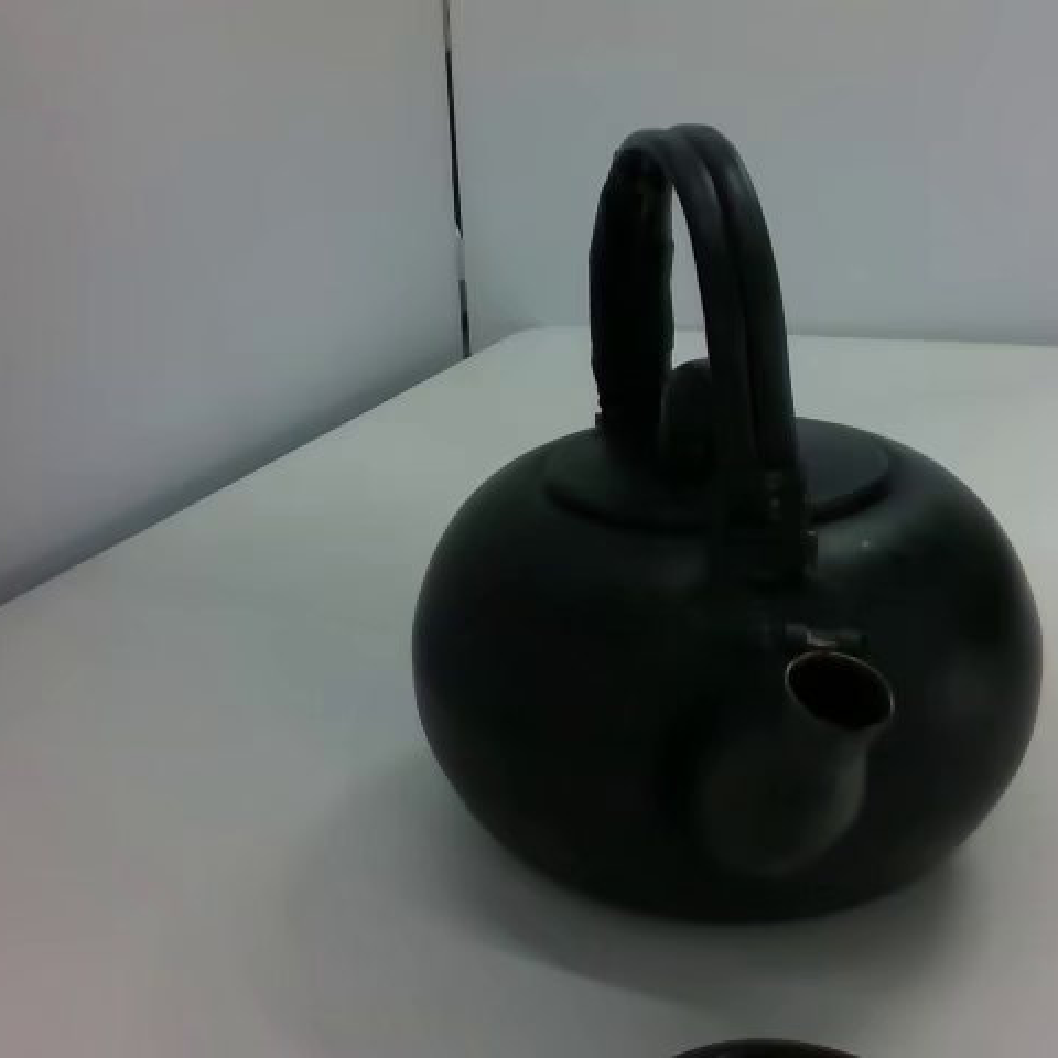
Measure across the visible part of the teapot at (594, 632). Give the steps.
Real span ≈ 11.6 cm
Edges: (432, 746), (876, 434)
Span in pixels = √((876 − 432)² + (746 − 434)²) = 543 px
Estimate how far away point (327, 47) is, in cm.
64.5
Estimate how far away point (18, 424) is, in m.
0.497
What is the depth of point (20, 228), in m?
0.487
